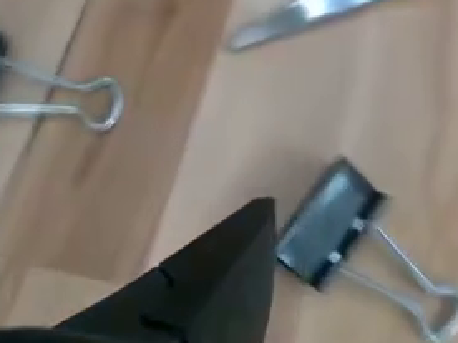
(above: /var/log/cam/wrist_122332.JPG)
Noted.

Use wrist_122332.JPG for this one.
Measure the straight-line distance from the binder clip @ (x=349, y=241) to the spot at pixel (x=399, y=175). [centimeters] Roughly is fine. 3 centimeters
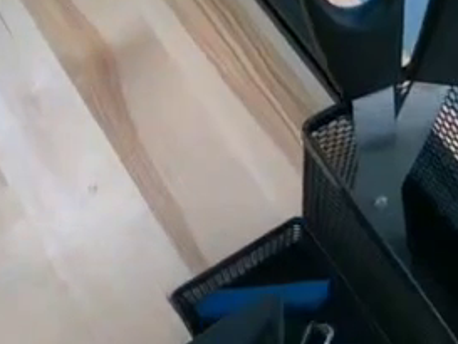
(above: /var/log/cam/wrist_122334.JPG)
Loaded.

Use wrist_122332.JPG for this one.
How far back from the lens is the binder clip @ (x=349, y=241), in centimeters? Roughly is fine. 15 centimeters
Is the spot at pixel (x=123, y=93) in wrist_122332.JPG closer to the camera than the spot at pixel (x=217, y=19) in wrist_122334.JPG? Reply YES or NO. YES
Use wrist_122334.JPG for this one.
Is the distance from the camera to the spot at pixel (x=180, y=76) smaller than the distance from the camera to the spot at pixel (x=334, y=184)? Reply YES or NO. NO
